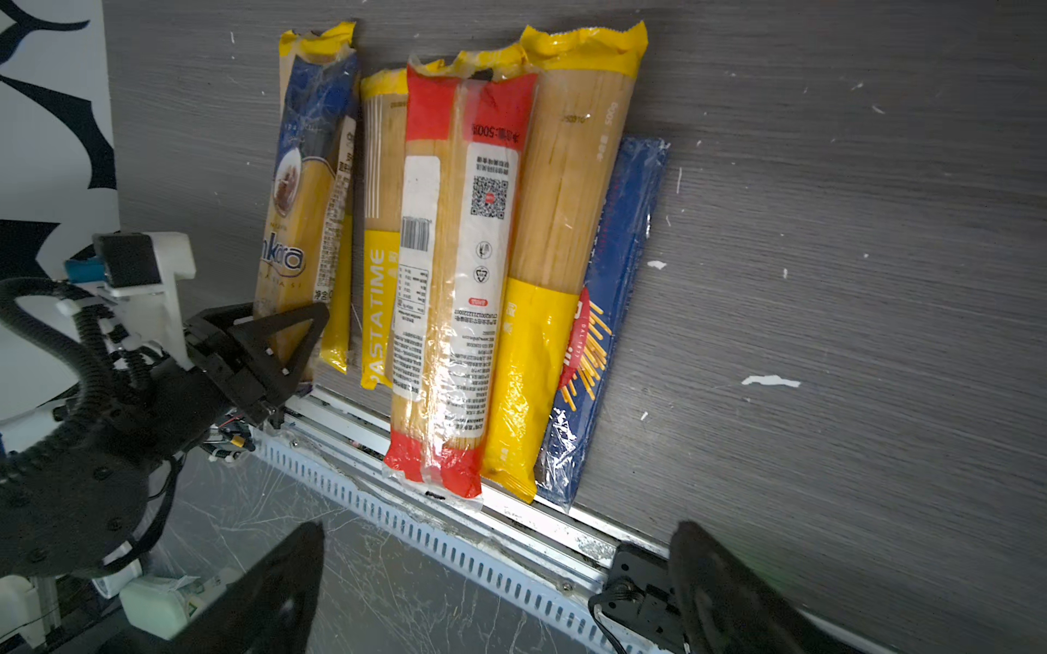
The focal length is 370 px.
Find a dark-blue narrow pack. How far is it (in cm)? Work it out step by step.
Pixel: (611, 283)
Opposite edges: (551, 502), (647, 138)
Apparent size = √((647 - 551)² + (502 - 138)²) = 376 px
Actual size ≈ 26.6 cm
Distance = focal length · actual size / apparent size = 370 · 26.6 / 376 = 26.2 cm
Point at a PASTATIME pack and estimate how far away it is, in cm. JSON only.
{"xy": [378, 254], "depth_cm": 33.7}
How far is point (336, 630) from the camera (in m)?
0.49
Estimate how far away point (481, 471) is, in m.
0.30
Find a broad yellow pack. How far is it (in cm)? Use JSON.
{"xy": [562, 254], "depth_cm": 25.1}
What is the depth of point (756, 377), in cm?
26.8
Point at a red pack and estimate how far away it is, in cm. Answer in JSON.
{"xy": [453, 283], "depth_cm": 25.0}
